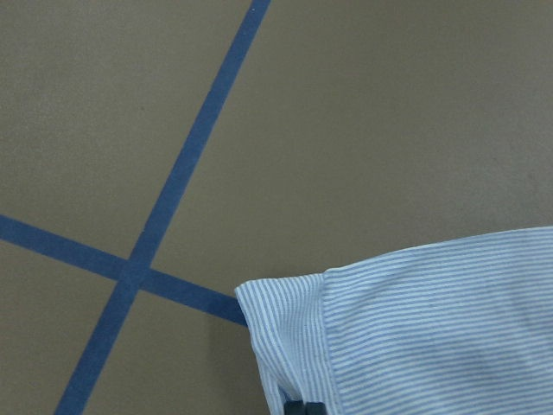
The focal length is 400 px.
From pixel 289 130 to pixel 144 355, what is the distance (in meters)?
0.128

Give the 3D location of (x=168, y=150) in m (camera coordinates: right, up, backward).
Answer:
(-0.053, 0.030, -0.198)

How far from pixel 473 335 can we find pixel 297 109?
0.465 ft

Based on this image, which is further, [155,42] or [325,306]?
[155,42]

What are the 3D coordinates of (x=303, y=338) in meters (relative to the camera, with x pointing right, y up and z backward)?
(0.011, -0.055, -0.171)

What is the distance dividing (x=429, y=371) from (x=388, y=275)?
45mm

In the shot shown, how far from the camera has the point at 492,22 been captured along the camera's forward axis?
0.263 meters

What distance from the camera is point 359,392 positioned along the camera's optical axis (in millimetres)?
170

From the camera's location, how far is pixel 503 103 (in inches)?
9.49

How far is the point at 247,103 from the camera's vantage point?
214 mm

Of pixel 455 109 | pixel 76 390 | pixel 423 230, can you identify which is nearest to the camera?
pixel 76 390

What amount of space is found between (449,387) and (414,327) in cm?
3.0

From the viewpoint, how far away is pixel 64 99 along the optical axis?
0.199m

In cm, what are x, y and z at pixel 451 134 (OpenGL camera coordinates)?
(9.9, 4.3, -22.8)

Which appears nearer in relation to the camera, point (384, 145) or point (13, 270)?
point (13, 270)

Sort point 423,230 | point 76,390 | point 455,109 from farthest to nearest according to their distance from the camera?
point 455,109, point 423,230, point 76,390

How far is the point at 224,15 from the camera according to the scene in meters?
0.231

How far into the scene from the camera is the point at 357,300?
184 millimetres

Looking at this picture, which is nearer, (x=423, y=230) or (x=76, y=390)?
(x=76, y=390)

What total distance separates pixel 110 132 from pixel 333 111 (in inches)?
4.59

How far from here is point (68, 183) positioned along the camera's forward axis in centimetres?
18.5

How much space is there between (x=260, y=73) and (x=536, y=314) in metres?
0.188

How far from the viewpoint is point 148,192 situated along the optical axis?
0.190 m
